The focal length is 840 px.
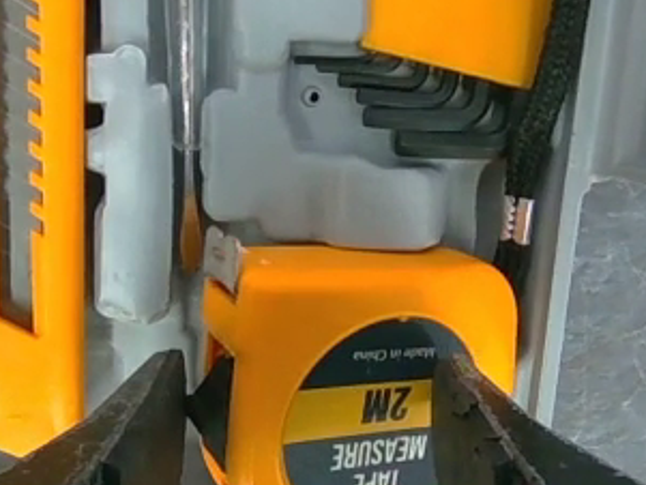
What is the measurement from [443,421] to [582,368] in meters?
0.069

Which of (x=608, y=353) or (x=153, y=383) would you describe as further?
(x=608, y=353)

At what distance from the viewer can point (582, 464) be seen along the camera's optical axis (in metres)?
0.094

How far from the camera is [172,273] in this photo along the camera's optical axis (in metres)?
0.154

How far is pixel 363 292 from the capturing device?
0.459ft

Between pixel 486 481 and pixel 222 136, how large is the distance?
0.249 ft

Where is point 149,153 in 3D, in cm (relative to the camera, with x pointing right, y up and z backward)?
(-3.0, 1.5, -14.4)

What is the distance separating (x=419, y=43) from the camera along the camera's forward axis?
0.149 meters

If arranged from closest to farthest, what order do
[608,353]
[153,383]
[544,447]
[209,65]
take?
[544,447] < [153,383] < [209,65] < [608,353]

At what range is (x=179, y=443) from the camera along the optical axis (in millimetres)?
136

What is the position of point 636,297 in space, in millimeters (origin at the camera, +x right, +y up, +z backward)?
(71, -12, -189)

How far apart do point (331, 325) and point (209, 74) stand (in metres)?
0.049

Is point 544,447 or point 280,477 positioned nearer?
point 544,447

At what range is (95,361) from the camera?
0.154 meters

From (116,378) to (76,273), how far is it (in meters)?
0.023

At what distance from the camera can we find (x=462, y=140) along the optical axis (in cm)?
15.5

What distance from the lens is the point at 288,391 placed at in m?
0.135

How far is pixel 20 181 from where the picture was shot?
0.141 m

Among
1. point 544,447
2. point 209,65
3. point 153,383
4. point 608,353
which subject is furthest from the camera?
point 608,353

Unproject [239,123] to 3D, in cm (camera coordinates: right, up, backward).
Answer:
(-1.5, 2.1, -14.7)

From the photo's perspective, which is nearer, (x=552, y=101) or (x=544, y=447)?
(x=544, y=447)
